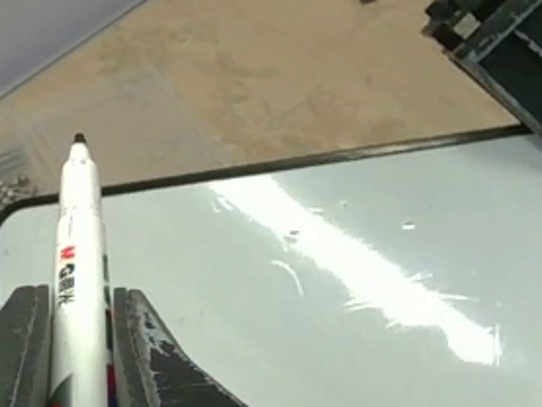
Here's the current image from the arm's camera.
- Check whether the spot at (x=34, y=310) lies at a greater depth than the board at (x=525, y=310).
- nope
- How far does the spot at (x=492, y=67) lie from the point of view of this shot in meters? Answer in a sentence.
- Its depth is about 0.382 m.
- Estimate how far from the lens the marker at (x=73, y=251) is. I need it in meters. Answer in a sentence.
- I'd say 0.145 m.
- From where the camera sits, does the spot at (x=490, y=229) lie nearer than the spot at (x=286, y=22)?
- yep
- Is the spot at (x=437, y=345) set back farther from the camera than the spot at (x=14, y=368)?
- yep
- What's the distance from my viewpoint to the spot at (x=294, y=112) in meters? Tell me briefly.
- Estimated at 0.746 m.
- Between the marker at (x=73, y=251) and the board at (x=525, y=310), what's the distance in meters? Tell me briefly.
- 0.292 m or so.
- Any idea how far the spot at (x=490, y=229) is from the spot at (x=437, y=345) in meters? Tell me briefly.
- approx 0.059 m
